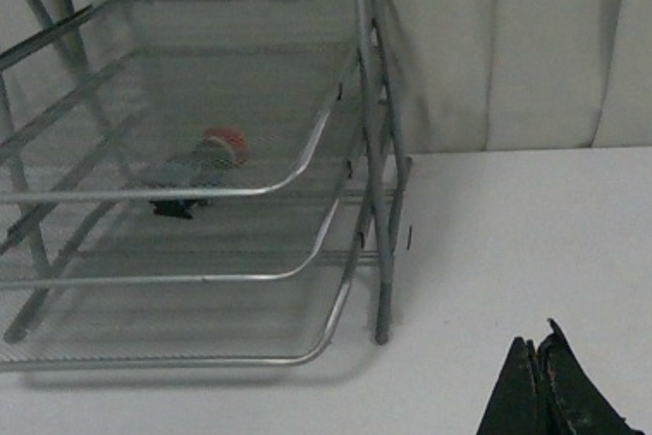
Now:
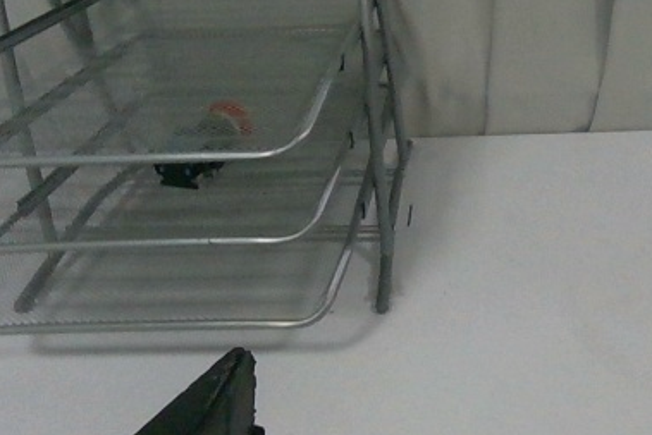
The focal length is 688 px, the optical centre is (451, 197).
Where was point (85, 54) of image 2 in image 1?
[77, 74]
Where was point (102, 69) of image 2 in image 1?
[94, 90]
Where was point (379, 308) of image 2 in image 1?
[379, 339]
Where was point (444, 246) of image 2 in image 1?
[445, 272]
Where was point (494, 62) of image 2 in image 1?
[495, 79]
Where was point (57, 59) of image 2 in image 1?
[50, 79]
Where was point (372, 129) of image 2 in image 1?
[371, 154]
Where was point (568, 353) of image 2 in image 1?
hidden
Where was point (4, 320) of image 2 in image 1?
out of view
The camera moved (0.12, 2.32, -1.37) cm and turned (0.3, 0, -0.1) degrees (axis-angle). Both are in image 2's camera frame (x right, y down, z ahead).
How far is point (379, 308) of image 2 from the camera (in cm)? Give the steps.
In image 1: (379, 339)
Lens distortion: small
Without the rotation = (379, 339) rotated by (-0.3, 0, 0.1) degrees = (379, 343)
Parallax in y = 343 - 308 = 35 px
Pixels from centre = 343 - 197 = 146 px
Depth = (focal length · move down - pixels from centre · move ahead) / parallax = (688 · 2.32 - 146 · (-1.37)) / 35 = (1596.16 - (-200.02)) / 35 = 1796.18 / 35 = 51.3 cm
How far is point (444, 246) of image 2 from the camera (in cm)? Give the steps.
In image 1: (445, 272)
Lens distortion: small
Without the rotation = (445, 272) rotated by (-0.3, 0, 0.1) degrees = (445, 276)
Parallax in y = 276 - 246 = 30 px
Pixels from centre = 276 - 197 = 79 px
Depth = (focal length · move down - pixels from centre · move ahead) / parallax = (688 · 2.32 - 79 · (-1.37)) / 30 = (1596.16 - (-108.23)) / 30 = 1704.39 / 30 = 56.8 cm
